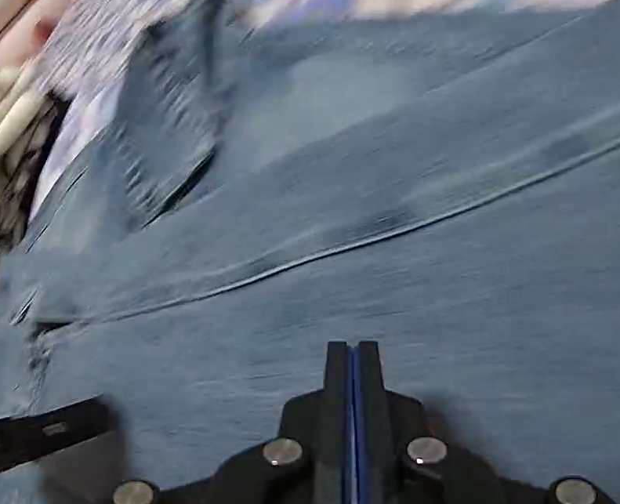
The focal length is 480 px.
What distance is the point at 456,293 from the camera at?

Roughly 6.4 inches.

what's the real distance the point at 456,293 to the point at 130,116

Best guess: 12.1 inches.

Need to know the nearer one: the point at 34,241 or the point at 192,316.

The point at 192,316, I think.

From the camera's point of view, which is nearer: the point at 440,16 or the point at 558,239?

The point at 558,239 is in front.

